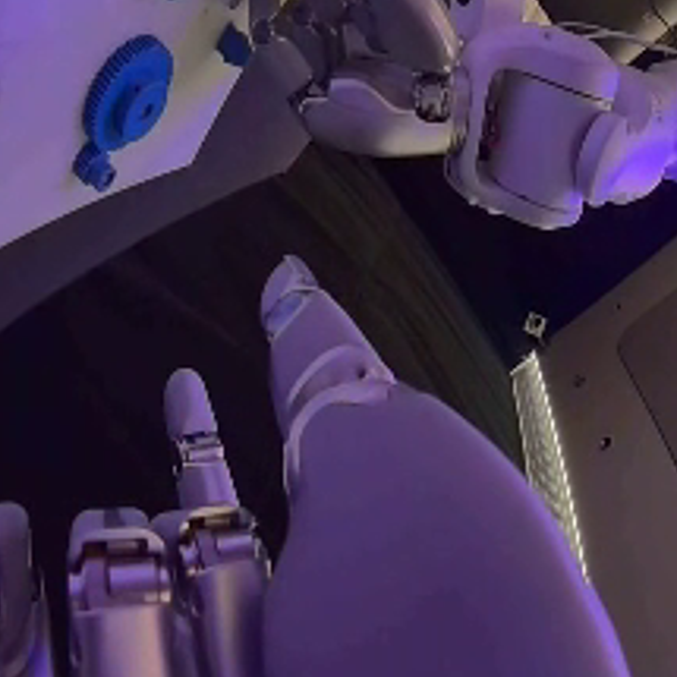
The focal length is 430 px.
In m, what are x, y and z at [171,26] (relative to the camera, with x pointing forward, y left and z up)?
(0.226, 0.094, 0.155)

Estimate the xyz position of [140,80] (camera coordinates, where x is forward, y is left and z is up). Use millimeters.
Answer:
(214, 106, 122)

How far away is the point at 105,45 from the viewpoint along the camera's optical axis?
0.19 metres

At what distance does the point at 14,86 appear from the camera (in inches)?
5.80

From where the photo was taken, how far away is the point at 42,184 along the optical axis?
0.21 metres

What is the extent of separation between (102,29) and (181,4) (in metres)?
0.06

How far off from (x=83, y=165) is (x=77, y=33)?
80 millimetres

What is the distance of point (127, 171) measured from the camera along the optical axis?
30.0cm

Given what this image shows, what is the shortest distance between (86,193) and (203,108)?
0.12m

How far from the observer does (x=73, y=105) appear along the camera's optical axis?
7.69 inches

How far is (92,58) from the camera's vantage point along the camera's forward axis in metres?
0.18

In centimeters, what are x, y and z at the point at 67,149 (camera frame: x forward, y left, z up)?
(21.4, 15.3, 9.7)

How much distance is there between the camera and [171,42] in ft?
0.78

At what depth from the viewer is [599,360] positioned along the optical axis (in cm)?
204.7

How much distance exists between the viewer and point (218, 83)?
1.091 feet
